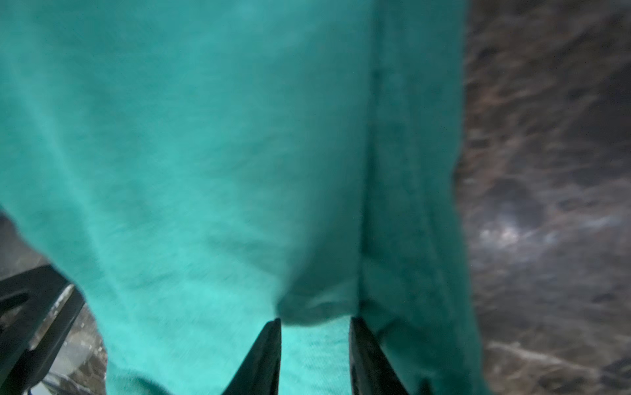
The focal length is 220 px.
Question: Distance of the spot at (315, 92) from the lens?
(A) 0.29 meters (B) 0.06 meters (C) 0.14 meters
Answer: (B)

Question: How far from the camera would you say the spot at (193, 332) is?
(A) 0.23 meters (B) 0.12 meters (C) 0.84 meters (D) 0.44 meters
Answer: (B)

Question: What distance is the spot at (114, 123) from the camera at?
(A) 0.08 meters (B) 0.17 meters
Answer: (A)

